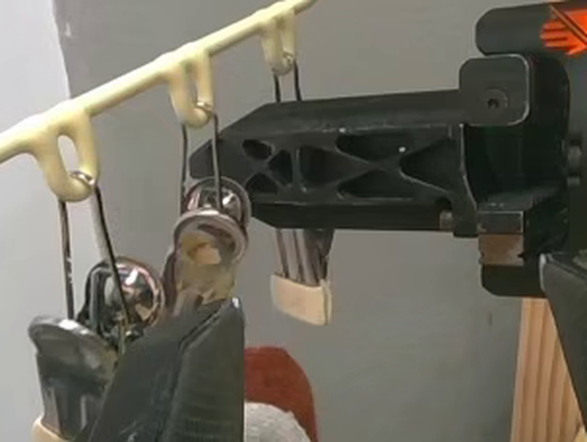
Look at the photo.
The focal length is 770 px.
Measure the point at (363, 138) to the point at (307, 223), straight line.
A. 2.6 cm B. 1.3 cm
A
whether the point at (307, 223) is farther from the viewer than the point at (8, 24)
A. No B. Yes
A
How far is the point at (545, 59) from me, looking through this camera?
A. 13.8 cm B. 27.0 cm
A
What is the depth value of the point at (177, 398)?
A. 14.6 cm B. 7.6 cm C. 28.2 cm D. 3.9 cm
B
The point at (525, 22) closer than 30 cm to the lens?
A. No B. Yes
B
